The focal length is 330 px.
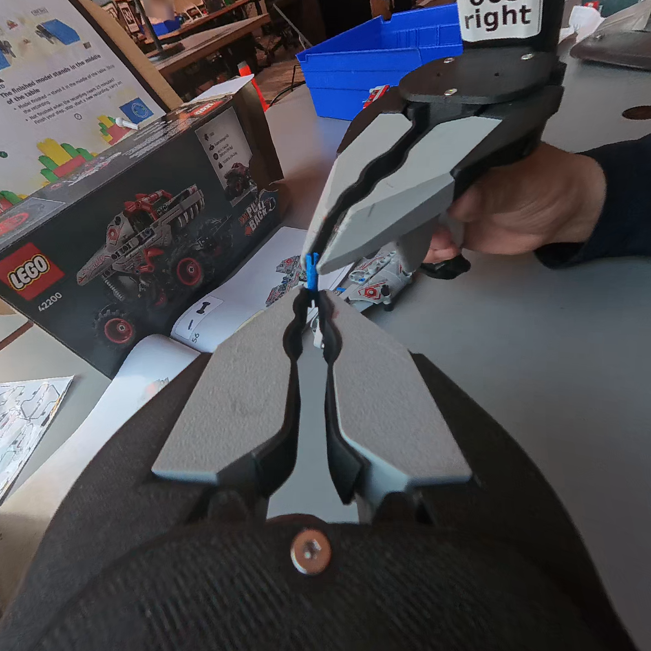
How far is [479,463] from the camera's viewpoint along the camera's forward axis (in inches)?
2.68

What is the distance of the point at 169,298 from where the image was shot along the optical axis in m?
0.314

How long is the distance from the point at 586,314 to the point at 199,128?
0.350 metres

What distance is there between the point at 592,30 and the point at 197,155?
0.653 metres

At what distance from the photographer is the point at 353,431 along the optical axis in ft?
0.240

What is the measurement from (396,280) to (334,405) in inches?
8.50

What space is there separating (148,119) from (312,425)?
0.423 metres

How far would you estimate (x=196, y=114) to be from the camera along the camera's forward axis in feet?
1.018

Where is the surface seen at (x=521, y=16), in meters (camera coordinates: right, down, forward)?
(0.093, -0.147, 0.158)

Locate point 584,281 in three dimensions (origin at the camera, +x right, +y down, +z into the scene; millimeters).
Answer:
(195, -34, 256)

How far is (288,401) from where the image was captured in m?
0.080

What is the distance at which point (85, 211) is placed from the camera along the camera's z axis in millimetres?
237

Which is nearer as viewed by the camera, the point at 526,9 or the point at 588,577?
the point at 588,577

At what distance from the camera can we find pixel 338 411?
0.254ft

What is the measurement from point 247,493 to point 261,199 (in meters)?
0.356

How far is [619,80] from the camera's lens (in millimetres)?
444

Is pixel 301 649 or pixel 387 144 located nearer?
pixel 301 649

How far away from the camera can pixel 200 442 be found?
0.228 feet

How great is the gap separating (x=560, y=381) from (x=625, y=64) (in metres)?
0.525

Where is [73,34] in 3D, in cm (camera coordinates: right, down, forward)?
(-28.2, -32.5, 35.3)

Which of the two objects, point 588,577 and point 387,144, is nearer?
point 588,577
